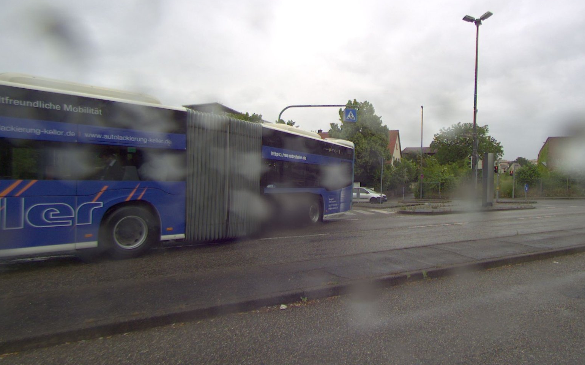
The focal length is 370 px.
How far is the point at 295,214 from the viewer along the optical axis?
436 inches

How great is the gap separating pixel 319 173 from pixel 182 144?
7.14 m

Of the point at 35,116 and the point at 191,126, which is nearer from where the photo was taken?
the point at 35,116

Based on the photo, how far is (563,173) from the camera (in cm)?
3693

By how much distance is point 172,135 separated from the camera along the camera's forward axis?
763 centimetres

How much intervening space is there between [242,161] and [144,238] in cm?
258

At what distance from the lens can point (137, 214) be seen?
7.28 metres

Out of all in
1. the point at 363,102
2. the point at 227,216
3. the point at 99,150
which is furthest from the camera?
the point at 363,102

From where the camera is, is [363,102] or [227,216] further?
[363,102]

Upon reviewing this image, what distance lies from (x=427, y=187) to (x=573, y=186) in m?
14.5

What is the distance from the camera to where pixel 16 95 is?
6.04 metres

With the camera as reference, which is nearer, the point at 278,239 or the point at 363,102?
the point at 278,239

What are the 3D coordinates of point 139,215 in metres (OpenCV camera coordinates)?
(-2.83, 0.59, 7.24)

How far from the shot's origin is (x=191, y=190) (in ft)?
26.1

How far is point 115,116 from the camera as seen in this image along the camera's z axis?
274 inches

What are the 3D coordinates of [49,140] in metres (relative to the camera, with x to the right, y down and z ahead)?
(-3.87, -0.65, 6.31)

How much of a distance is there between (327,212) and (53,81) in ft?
29.3

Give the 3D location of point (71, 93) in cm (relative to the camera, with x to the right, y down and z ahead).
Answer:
(-362, -141, 646)

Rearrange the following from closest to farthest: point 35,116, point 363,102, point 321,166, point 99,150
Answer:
point 35,116, point 99,150, point 321,166, point 363,102

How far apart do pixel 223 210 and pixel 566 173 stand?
137ft

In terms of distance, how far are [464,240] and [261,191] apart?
190 inches

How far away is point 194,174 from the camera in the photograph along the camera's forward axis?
8008mm

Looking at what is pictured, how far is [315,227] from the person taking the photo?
37.4 feet
